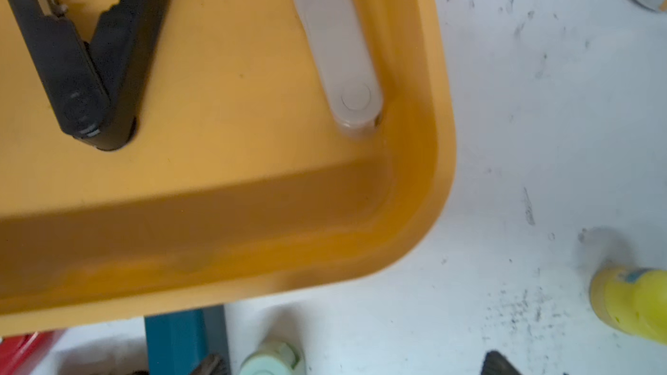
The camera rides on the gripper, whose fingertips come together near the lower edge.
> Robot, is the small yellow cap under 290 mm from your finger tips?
yep
